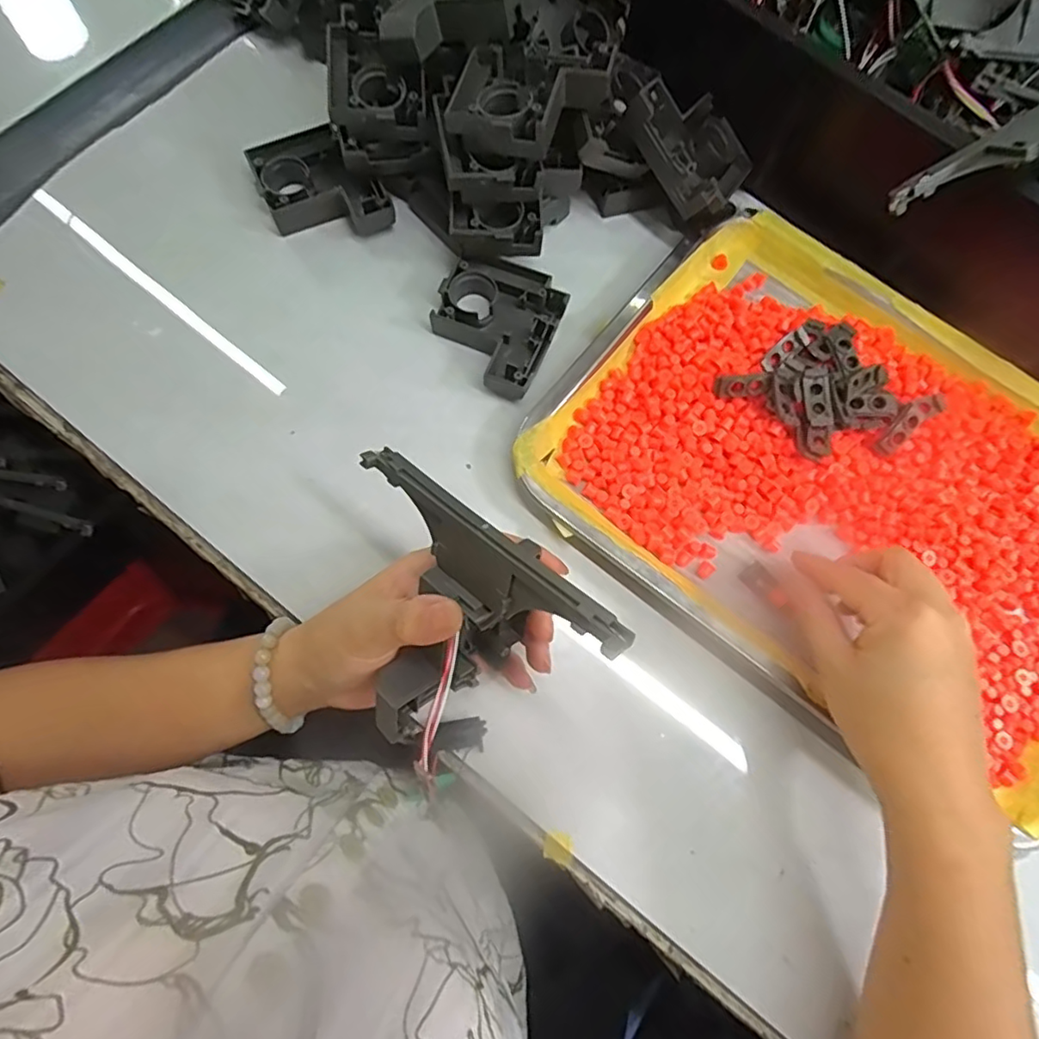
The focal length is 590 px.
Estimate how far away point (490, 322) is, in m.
0.362
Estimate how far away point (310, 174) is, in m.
0.376
